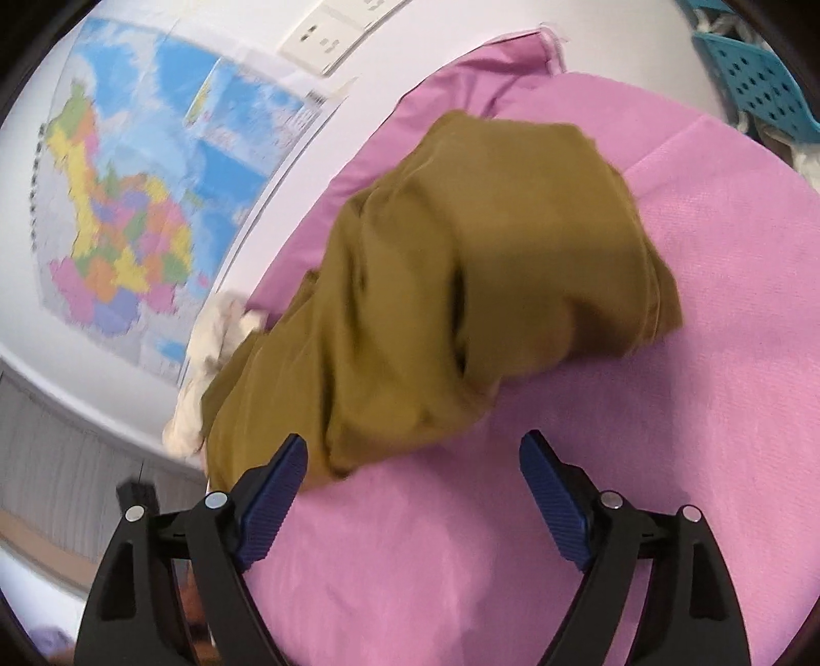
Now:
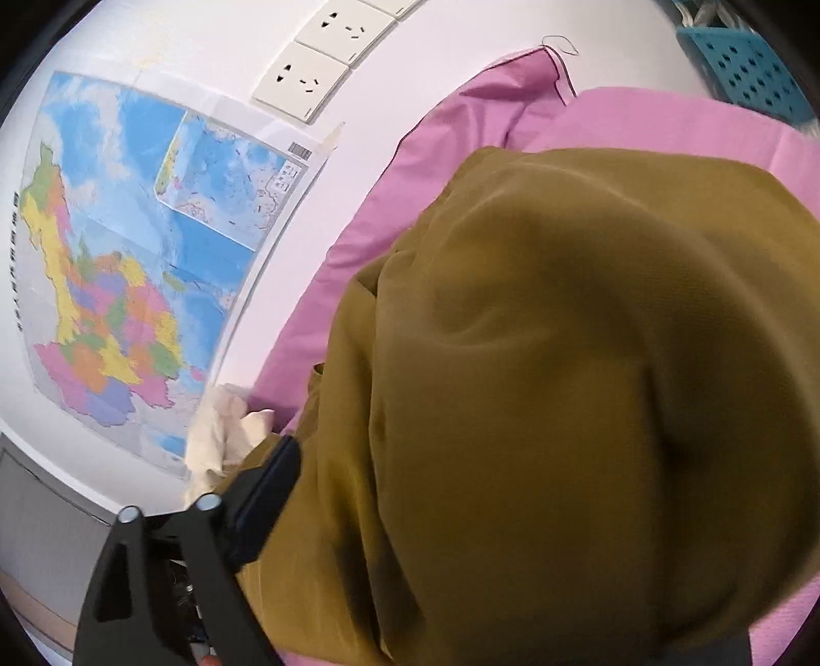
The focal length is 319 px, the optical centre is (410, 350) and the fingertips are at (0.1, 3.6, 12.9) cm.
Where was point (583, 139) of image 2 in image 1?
[544, 112]
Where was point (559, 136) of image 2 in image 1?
[527, 107]
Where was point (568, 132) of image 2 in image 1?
[536, 104]
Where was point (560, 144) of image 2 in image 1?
[520, 115]
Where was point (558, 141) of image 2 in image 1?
[521, 114]
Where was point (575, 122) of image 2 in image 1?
[545, 97]
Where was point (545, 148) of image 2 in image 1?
[507, 117]
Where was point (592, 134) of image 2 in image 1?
[552, 109]
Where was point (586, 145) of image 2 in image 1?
[537, 119]
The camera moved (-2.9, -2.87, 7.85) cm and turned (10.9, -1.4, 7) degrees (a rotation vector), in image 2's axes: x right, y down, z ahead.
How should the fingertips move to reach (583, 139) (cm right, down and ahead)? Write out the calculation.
Same point in image 1: (544, 112)
Lens distortion: too large to triangulate
Estimated depth ≈ 16.2 cm
Right of the camera ≈ 12.2 cm
Down from the camera ≈ -14.8 cm
From the fingertips = (right, down, depth) − fingertips = (12.2, -14.8, 16.2) − (0.1, 3.6, 12.9) = (12.1, -18.4, 3.3) cm
Between the fingers? no
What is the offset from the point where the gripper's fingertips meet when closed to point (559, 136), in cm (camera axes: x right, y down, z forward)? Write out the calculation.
Same point in image 1: (527, 107)
Lens distortion: too large to triangulate
Estimated depth ≈ 18.8 cm
Right of the camera ≈ 11.7 cm
Down from the camera ≈ -16.8 cm
From the fingertips = (right, down, depth) − fingertips = (11.7, -16.8, 18.8) − (0.1, 3.6, 12.9) = (11.6, -20.4, 5.9) cm
Between the fingers? no
